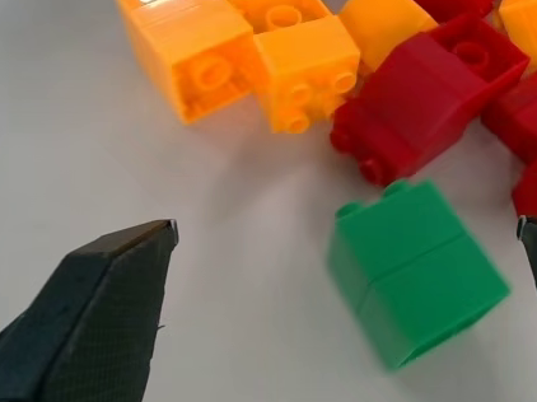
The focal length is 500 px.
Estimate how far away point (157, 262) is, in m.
0.091
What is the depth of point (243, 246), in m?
0.156
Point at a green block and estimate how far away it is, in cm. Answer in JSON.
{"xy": [378, 238], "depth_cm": 13.1}
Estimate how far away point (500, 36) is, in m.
0.178
